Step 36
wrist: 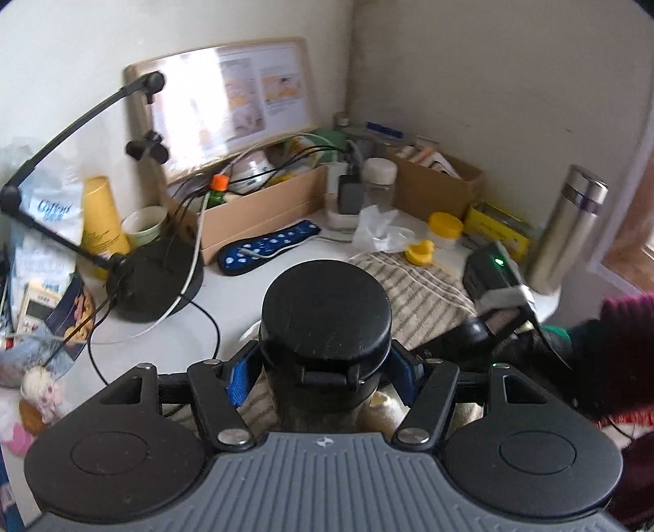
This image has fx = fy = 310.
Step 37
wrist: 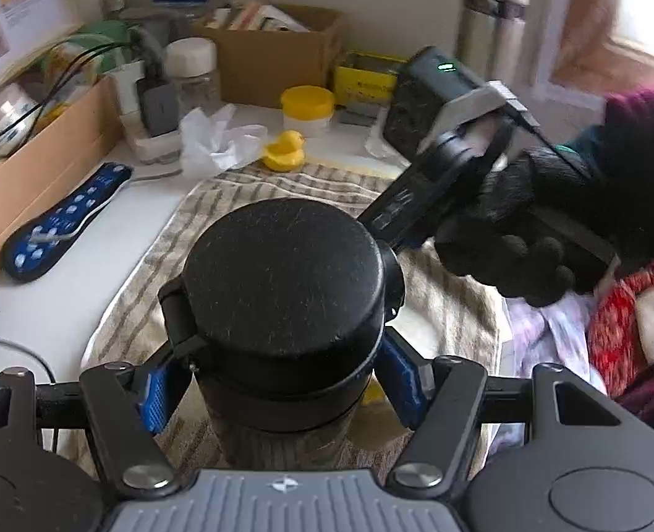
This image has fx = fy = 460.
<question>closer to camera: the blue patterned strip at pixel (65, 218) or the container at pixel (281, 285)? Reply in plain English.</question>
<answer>Between the blue patterned strip at pixel (65, 218) and the container at pixel (281, 285), the lens is nearest to the container.</answer>
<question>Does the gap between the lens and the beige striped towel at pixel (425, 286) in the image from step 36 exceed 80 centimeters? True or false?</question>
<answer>False</answer>
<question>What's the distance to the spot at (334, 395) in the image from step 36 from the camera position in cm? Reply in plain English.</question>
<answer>Measured from the camera, the spot at (334, 395) in the image from step 36 is 10.5 centimeters away.</answer>
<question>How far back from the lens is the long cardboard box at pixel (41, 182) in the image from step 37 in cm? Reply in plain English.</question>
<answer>The distance from the camera to the long cardboard box at pixel (41, 182) in the image from step 37 is 41.5 centimeters.</answer>
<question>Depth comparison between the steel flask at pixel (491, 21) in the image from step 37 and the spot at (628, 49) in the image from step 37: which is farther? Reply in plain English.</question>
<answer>Between the steel flask at pixel (491, 21) in the image from step 37 and the spot at (628, 49) in the image from step 37, the greater distance from the camera belongs to the spot at (628, 49) in the image from step 37.</answer>
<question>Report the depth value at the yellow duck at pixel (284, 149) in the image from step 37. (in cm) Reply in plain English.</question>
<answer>The yellow duck at pixel (284, 149) in the image from step 37 sits 49.9 centimeters from the camera.</answer>
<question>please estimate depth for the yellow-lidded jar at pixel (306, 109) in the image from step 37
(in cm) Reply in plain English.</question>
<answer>Relative to the camera, the yellow-lidded jar at pixel (306, 109) in the image from step 37 sits at a depth of 54.7 centimeters.</answer>
